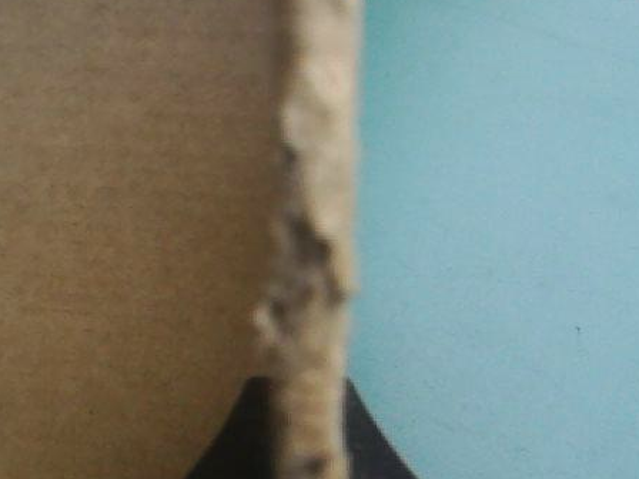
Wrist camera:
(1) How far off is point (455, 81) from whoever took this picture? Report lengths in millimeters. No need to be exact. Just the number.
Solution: 409
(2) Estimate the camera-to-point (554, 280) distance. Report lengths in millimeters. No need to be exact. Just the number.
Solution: 369
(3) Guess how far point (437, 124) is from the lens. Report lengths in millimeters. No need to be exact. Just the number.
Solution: 400
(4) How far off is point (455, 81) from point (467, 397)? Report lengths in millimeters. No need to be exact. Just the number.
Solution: 178
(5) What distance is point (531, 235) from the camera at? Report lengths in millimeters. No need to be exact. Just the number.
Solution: 377
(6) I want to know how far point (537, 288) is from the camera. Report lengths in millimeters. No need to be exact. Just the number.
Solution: 368
